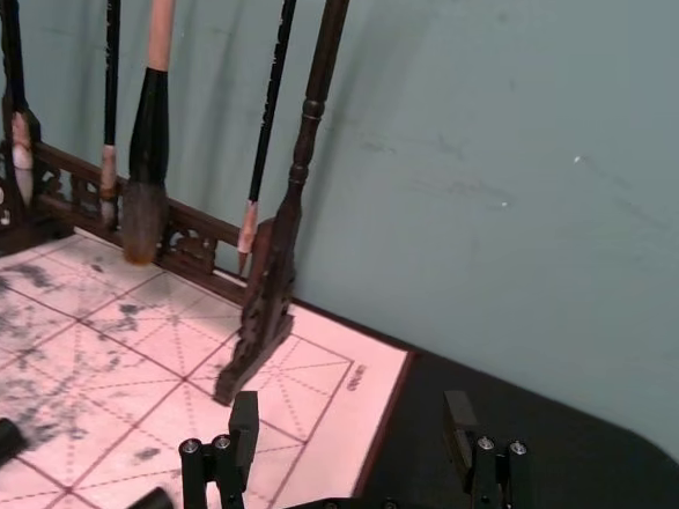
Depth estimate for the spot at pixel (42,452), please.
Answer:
0.253 metres
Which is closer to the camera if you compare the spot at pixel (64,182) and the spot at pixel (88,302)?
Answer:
the spot at pixel (88,302)
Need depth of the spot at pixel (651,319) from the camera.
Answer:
0.376 metres
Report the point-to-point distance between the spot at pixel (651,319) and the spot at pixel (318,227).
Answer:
0.294 metres
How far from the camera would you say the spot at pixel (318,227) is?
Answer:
0.434 metres
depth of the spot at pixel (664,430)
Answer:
0.405 metres
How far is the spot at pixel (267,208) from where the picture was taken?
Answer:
0.443 metres
